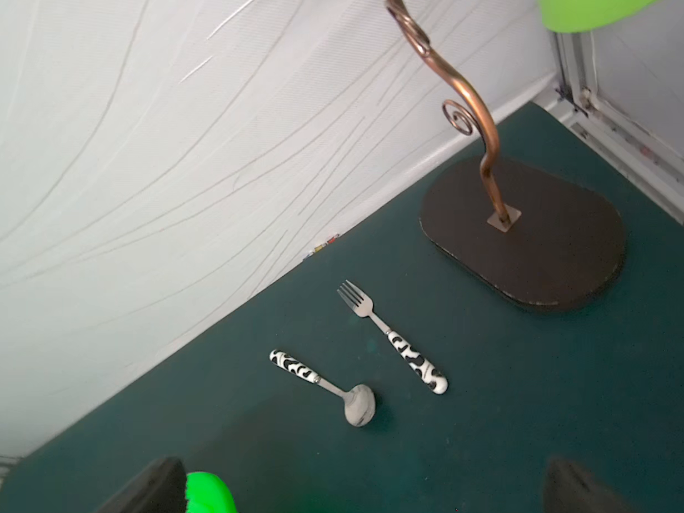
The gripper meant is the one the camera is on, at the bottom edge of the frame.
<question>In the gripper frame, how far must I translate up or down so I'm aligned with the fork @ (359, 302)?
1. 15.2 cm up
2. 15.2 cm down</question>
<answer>2.</answer>
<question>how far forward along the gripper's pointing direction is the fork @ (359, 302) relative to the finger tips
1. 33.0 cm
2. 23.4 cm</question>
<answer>1.</answer>
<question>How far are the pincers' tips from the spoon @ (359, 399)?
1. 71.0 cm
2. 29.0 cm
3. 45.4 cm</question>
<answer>2.</answer>
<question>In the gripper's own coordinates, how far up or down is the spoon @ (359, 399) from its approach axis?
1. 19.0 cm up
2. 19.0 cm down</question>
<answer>2.</answer>
